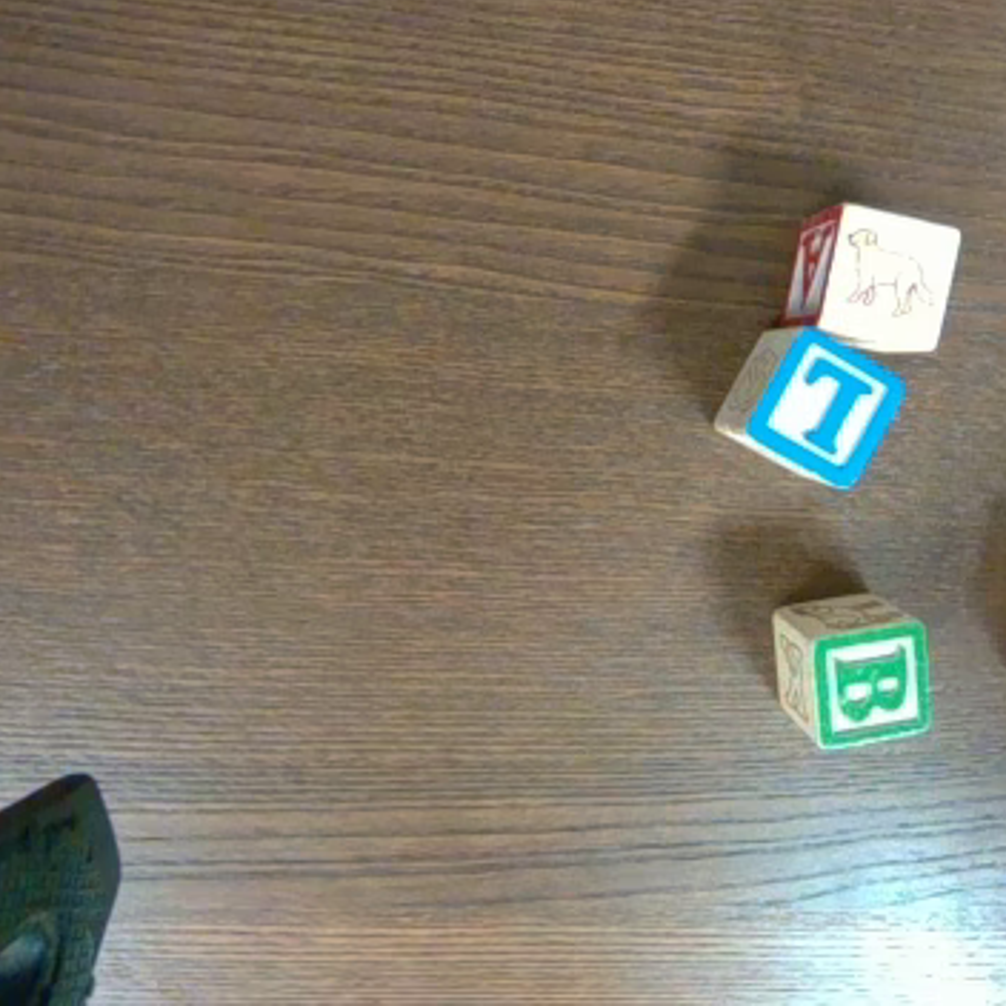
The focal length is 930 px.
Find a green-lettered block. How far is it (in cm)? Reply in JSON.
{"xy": [850, 638], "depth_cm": 23.2}
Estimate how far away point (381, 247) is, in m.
0.237
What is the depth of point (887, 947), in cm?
27.8
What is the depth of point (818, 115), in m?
0.245
